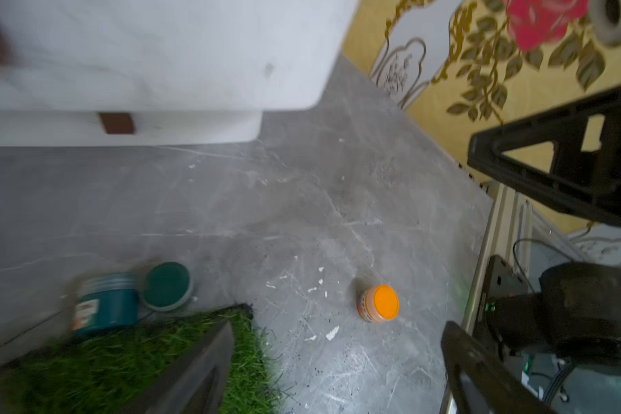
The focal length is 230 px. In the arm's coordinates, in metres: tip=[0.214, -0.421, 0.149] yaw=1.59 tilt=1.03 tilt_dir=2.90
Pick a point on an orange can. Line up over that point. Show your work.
Orange can: at (379, 300)
Where the gripper would land: (271, 338)
Offset right in the image ~ 0.100 m
Offset up in the image ~ 0.032 m
Image right, in the arm's axes = (cos(yaw), sin(yaw)) = (cos(1.59), sin(1.59)) = (-0.019, 1.000)
Image up, in the arm's axes = (-sin(yaw), cos(yaw)) = (-1.000, -0.019)
Move = offset right * image right + offset up * image up = 0.100 * (-0.019, 1.000) + 0.032 * (-1.000, -0.019) = (-0.034, 0.099) m
Target = tip + move = (0.214, -0.421) + (-0.034, 0.099) = (0.180, -0.322) m
Length of the move = sqrt((-0.034)**2 + 0.099**2) = 0.105 m
Lined up to begin with (within 0.02 m)? 0.105 >= 0.02, so no
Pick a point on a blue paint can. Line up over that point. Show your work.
Blue paint can: at (106, 308)
Where the gripper would land: (271, 338)
Offset right in the image ~ -0.118 m
Offset up in the image ~ 0.016 m
Image right, in the arm's axes = (cos(yaw), sin(yaw)) = (cos(1.59), sin(1.59)) = (-0.019, 1.000)
Image up, in the arm's axes = (-sin(yaw), cos(yaw)) = (-1.000, -0.019)
Move = offset right * image right + offset up * image up = -0.118 * (-0.019, 1.000) + 0.016 * (-1.000, -0.019) = (-0.014, -0.118) m
Target = tip + move = (0.214, -0.421) + (-0.014, -0.118) = (0.200, -0.539) m
Length of the move = sqrt((-0.014)**2 + (-0.118)**2) = 0.119 m
Lined up to begin with (within 0.02 m)? 0.119 >= 0.02, so no
